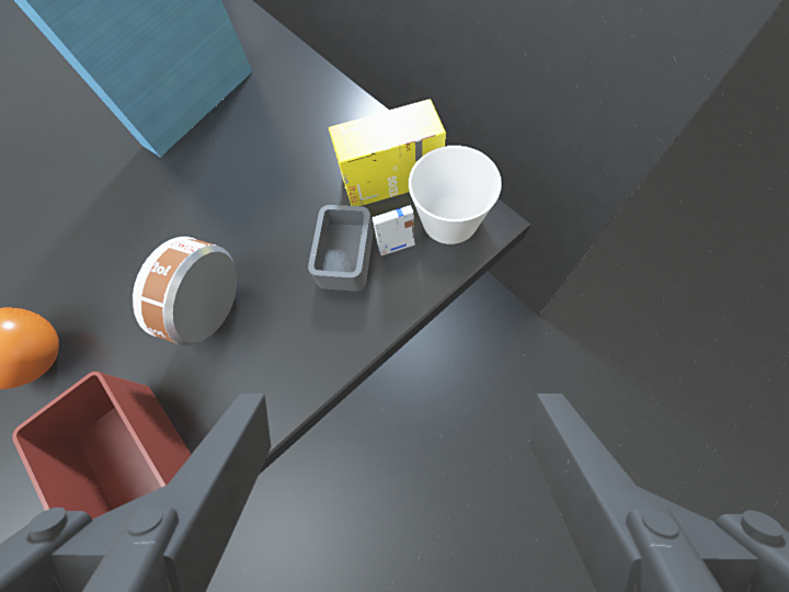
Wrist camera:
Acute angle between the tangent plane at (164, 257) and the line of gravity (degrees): 76
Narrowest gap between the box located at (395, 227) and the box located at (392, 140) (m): 0.052
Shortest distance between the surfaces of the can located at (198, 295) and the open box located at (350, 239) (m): 0.065
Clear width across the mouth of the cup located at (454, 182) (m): 0.073
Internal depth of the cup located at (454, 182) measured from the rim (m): 0.055
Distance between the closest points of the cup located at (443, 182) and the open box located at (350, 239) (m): 0.042
